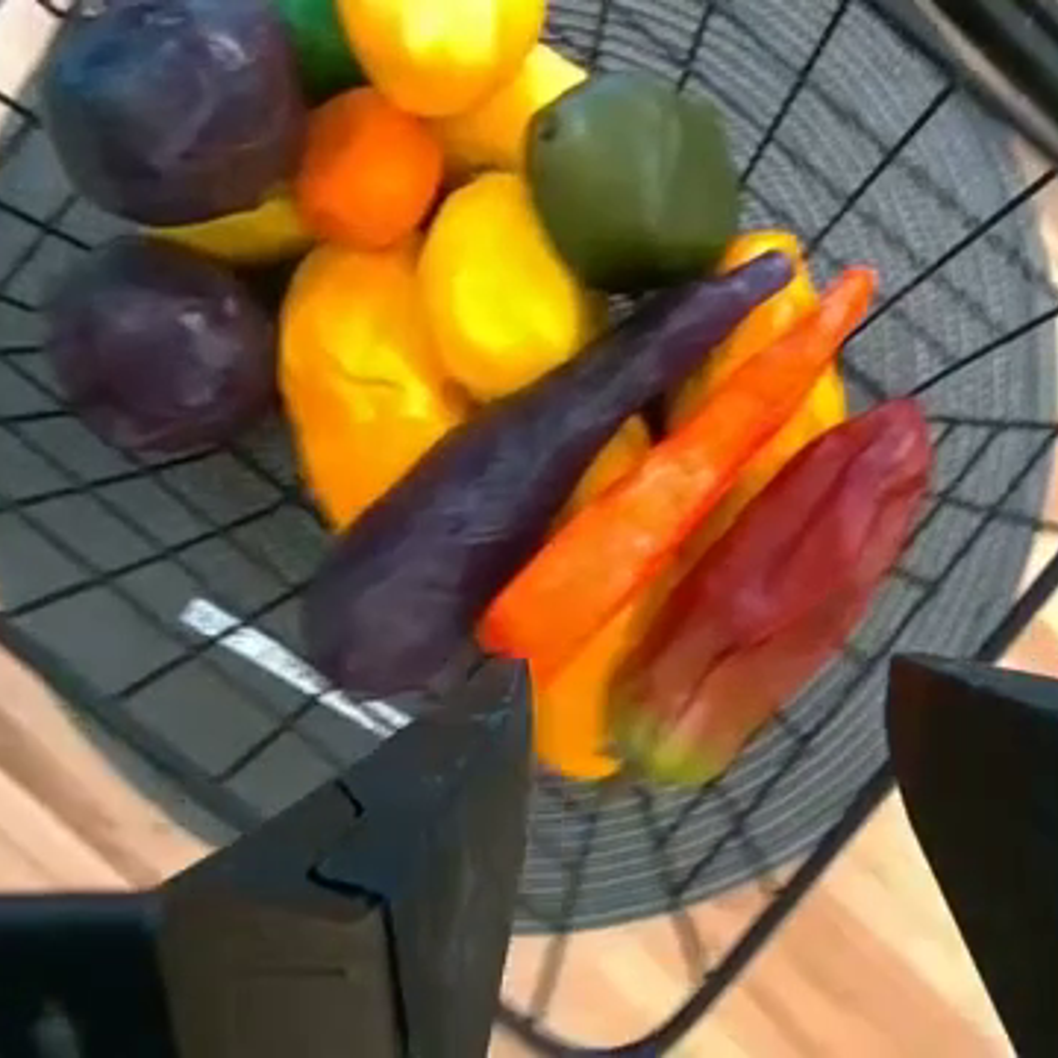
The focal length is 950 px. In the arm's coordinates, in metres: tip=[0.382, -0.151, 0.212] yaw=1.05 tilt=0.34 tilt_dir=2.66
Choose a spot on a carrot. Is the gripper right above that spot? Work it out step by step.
Carrot: pixel (603, 556)
Spot straight below the gripper: (672, 589)
Gap right in the image ~ -0.018 m
Gap up in the image ~ 0.009 m
Image right, in the arm's axes = (cos(yaw), sin(yaw)) = (cos(1.05), sin(1.05)) = (0.498, 0.867)
Image up, in the arm's axes = (-sin(yaw), cos(yaw)) = (-0.867, 0.498)
Move = gap right * image right + gap up * image up = -0.018 * (0.498, 0.867) + 0.009 * (-0.867, 0.498) = (-0.017, -0.011) m
New position = tip + move = (0.382, -0.151) + (-0.017, -0.011) = (0.365, -0.162) m
Distance to move = sqrt((-0.017)**2 + (-0.011)**2) = 0.02025 m
Lined up (within 0.02 m)? 0.02025 >= 0.02, so no
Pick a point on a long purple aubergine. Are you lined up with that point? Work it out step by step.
Long purple aubergine: pixel (442, 542)
Spot straight below the gripper: (672, 589)
Gap right in the image ~ -0.059 m
Gap up in the image ~ 0.014 m
Image right, in the arm's axes = (cos(yaw), sin(yaw)) = (cos(1.05), sin(1.05)) = (0.498, 0.867)
Image up, in the arm's axes = (-sin(yaw), cos(yaw)) = (-0.867, 0.498)
Move = gap right * image right + gap up * image up = -0.059 * (0.498, 0.867) + 0.014 * (-0.867, 0.498) = (-0.042, -0.044) m
New position = tip + move = (0.382, -0.151) + (-0.042, -0.044) = (0.340, -0.195) m
Distance to move = sqrt((-0.042)**2 + (-0.044)**2) = 0.061 m
Lined up (within 0.02 m)? 0.061 >= 0.02, so no
